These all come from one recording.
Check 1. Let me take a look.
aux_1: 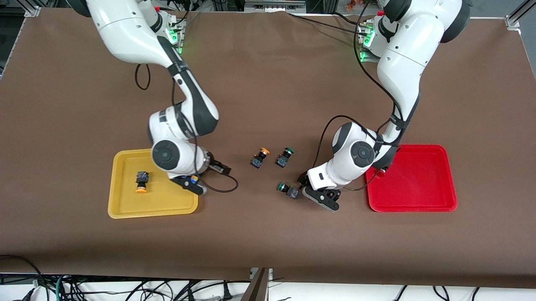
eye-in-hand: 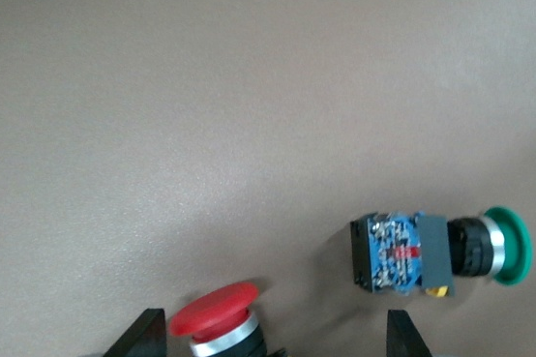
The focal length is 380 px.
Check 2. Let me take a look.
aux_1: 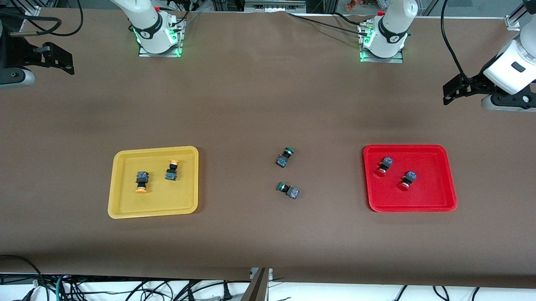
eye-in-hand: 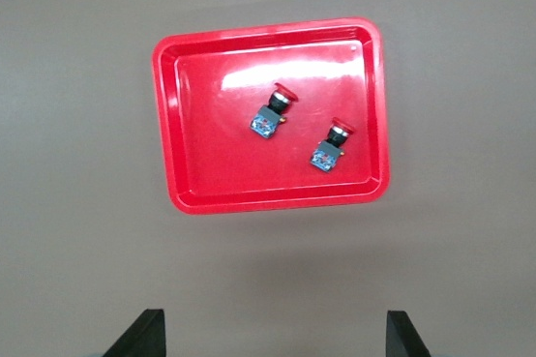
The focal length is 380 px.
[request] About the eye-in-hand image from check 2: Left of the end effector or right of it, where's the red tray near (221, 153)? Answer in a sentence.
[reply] Measured against the claw, the red tray near (221, 153) lies left.
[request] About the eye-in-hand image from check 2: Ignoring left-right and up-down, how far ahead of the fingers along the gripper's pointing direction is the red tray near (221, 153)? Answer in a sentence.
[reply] Only counting the approach direction, the red tray near (221, 153) is forward of the fingertip plane by 425 millimeters.
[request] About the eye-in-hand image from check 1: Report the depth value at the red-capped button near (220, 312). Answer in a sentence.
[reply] The estimated depth of the red-capped button near (220, 312) from the camera is 151 millimeters.
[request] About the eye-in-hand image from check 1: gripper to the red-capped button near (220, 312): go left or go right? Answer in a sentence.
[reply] For alignment with the red-capped button near (220, 312), the direction of travel is left.
